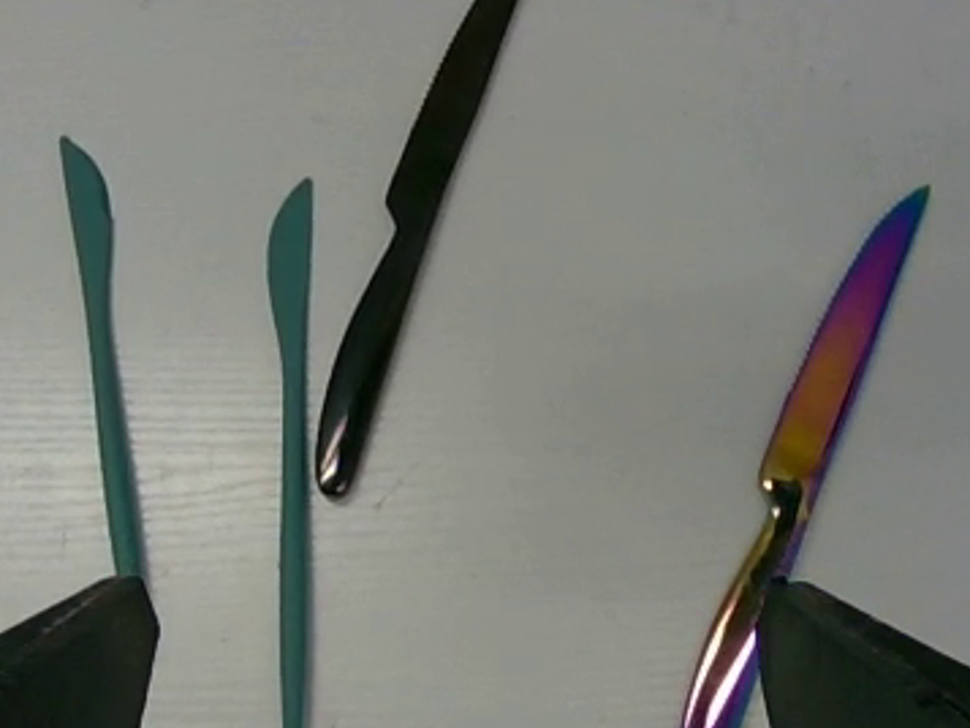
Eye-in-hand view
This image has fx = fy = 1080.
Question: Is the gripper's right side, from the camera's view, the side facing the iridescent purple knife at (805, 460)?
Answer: Yes

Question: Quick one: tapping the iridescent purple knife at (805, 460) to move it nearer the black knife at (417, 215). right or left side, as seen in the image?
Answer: Right

